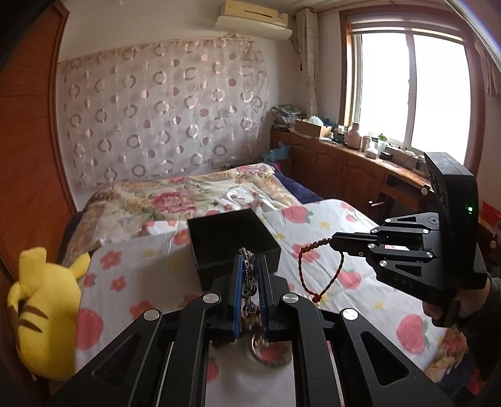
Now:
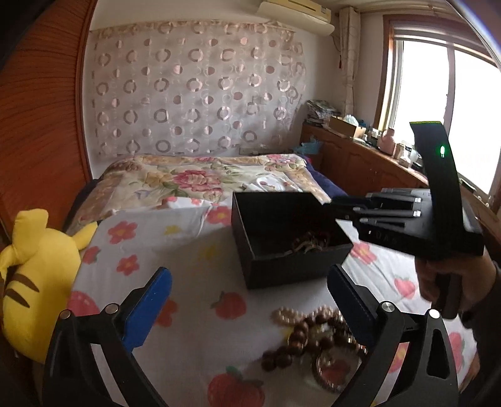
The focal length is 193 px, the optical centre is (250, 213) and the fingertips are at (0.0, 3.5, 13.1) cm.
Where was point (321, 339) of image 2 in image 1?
[253, 324]
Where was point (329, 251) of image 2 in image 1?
[260, 255]
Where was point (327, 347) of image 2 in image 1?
[258, 330]
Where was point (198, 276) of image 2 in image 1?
[168, 285]
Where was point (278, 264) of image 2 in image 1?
[217, 269]
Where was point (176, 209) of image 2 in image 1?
[151, 236]
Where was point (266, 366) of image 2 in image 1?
[213, 344]
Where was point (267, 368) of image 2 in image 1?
[215, 345]
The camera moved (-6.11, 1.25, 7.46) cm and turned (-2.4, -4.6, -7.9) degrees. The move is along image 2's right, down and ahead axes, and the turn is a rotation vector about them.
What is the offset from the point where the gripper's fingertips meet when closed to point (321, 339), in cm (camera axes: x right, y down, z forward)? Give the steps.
Same point in image 1: (253, 324)
Lens distortion: too large to triangulate
Depth ≈ 13.8 cm
Right of the camera ≈ 6.4 cm
Down from the camera ≈ 11.4 cm
Offset = (right, down, depth) - fingertips = (6.4, 11.4, 13.8) - (0.0, 3.5, 13.1) = (6.4, 7.9, 0.7) cm
Between the fingers? no
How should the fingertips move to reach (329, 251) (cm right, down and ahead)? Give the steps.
Same point in image 1: (260, 255)
Lens distortion: too large to triangulate
Depth ≈ 19.6 cm
Right of the camera ≈ 8.7 cm
Down from the camera ≈ 4.2 cm
Offset = (right, down, depth) - fingertips = (8.7, 4.2, 19.6) - (0.0, 3.5, 13.1) = (8.7, 0.7, 6.5) cm
Between the fingers? no
